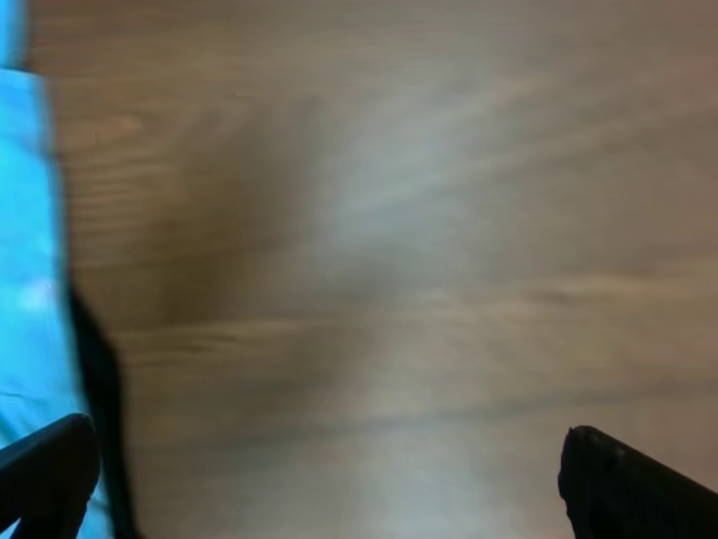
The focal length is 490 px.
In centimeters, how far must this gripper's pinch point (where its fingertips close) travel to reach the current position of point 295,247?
19.7

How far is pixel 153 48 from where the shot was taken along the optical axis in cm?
26.5

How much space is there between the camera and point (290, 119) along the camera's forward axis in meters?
0.276

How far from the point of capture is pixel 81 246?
27.2 cm

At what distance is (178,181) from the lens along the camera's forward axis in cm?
27.4

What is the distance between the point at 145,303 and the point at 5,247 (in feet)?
0.251

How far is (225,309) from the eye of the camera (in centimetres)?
28.4

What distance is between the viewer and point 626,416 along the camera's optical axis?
31.5cm

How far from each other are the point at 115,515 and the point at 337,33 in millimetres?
315

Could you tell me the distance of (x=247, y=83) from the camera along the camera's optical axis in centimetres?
27.2

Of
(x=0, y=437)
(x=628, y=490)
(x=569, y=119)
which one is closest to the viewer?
(x=628, y=490)

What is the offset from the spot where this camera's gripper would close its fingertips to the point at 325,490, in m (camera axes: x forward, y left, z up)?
(0.207, 0.015, -0.104)

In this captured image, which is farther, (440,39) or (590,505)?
(440,39)

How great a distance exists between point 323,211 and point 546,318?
0.151 m

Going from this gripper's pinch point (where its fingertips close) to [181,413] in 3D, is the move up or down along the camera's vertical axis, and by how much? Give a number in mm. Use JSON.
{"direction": "down", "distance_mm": 54}

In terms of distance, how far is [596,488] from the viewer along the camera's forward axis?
86mm

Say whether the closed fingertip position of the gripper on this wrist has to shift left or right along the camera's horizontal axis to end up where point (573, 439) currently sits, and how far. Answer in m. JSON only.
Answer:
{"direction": "right", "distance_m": 0.047}

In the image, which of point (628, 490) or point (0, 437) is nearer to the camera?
point (628, 490)

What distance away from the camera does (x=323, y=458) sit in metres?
0.300

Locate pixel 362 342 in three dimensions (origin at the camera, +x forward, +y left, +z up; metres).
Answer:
(0.294, -0.002, -0.044)

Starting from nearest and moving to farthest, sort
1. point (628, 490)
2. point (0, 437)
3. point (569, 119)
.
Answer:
1. point (628, 490)
2. point (0, 437)
3. point (569, 119)

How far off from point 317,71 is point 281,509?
0.266 meters

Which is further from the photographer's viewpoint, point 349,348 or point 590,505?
point 349,348

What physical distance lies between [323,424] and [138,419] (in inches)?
4.42

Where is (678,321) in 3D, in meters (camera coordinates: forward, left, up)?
(0.311, -0.199, -0.032)

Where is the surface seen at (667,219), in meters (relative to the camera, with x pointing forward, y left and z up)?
(0.303, -0.187, 0.030)

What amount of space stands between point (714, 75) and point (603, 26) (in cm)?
7.4
